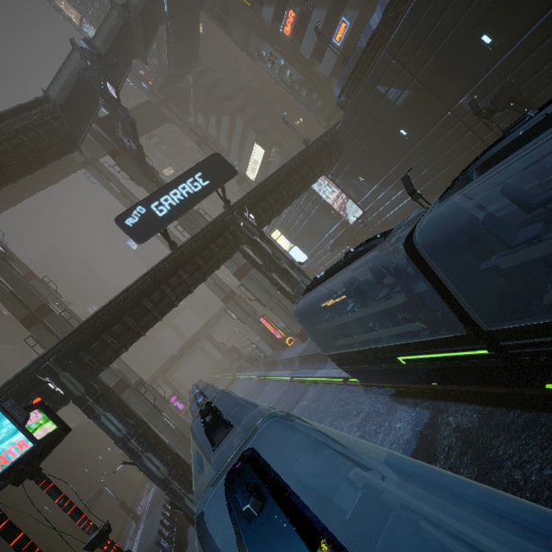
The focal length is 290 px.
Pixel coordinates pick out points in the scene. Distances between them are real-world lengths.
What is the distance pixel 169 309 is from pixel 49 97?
67.7 ft

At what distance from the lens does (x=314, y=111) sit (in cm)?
3818

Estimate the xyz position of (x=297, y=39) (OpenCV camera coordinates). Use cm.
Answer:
(240, -2649, 3237)

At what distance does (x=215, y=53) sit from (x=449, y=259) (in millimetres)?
61771

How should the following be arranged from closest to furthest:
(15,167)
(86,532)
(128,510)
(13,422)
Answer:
(13,422) < (86,532) < (15,167) < (128,510)

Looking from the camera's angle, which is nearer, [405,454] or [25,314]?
[405,454]

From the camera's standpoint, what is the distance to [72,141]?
25.2m

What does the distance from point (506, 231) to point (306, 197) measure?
29.3m

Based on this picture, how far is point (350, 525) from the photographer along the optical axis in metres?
2.84

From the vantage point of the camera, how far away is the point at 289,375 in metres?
25.8

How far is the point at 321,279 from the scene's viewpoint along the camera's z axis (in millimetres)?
11694

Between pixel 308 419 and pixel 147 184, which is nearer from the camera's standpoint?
pixel 308 419

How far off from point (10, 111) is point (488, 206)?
34.8 metres

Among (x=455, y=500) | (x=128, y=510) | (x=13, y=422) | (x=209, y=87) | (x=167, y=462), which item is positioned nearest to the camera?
(x=455, y=500)

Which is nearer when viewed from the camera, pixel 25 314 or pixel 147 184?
pixel 25 314

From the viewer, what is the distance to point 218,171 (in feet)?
58.9

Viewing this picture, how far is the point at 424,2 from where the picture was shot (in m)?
16.5

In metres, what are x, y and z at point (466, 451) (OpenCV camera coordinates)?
(5.59, 5.15, 8.34)

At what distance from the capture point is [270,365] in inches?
1435

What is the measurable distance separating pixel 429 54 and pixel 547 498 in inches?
873

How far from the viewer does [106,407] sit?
14.7m

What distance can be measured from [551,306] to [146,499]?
40344 mm

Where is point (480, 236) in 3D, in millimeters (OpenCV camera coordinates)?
(5151, -983, 7252)
